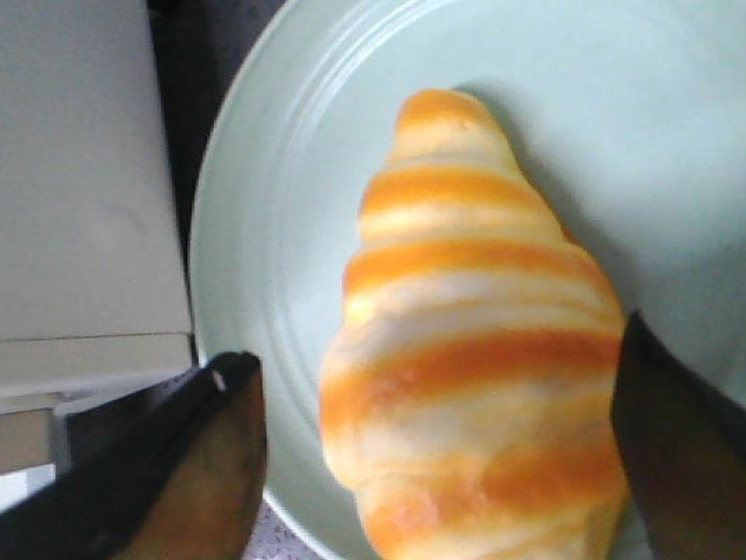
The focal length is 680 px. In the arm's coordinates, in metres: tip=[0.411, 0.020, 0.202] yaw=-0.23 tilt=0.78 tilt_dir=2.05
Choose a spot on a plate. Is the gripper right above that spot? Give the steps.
Plate: at (634, 75)
Going straight down, the gripper lands at: (501, 390)
Offset right in the image ≈ 0.015 m
Offset up in the image ≈ 0.081 m
Image right, in the arm's axes = (cos(yaw), sin(yaw)) = (cos(-0.23), sin(-0.23)) = (0.974, -0.228)
Image up, in the arm's axes = (-sin(yaw), cos(yaw)) = (0.228, 0.974)
Move = offset right · image right + offset up · image up = 0.015 · (0.974, -0.228) + 0.081 · (0.228, 0.974) = (0.033, 0.075) m
Goal = tip + move = (0.411, 0.020) + (0.033, 0.075) = (0.444, 0.095) m
Distance to move = √(0.033² + 0.075²) = 0.082 m
Lined up (within 0.02 m)? 0.082 ≥ 0.02, so no
